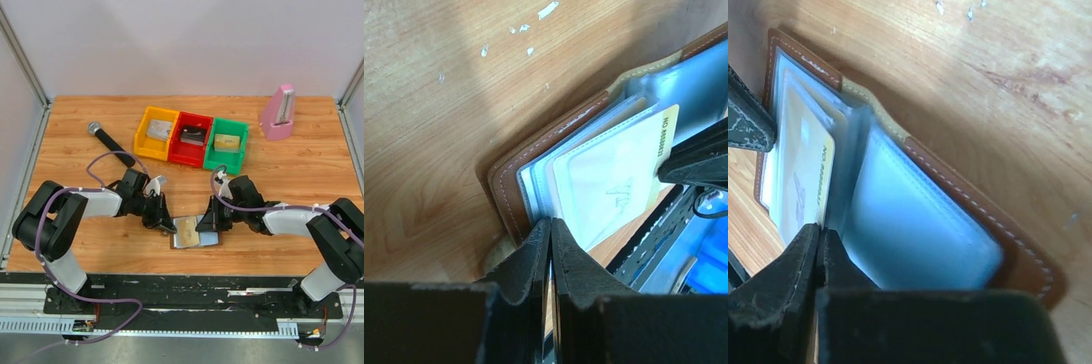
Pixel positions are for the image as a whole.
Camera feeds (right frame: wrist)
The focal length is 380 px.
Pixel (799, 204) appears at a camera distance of 15.8 centimetres.
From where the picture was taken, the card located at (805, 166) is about 15.2 centimetres away.
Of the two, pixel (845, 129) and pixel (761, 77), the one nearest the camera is pixel (845, 129).
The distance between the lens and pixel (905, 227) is 12.6 centimetres.
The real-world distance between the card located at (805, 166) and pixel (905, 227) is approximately 5.3 centimetres.
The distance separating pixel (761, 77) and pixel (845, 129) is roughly 8.7 centimetres.
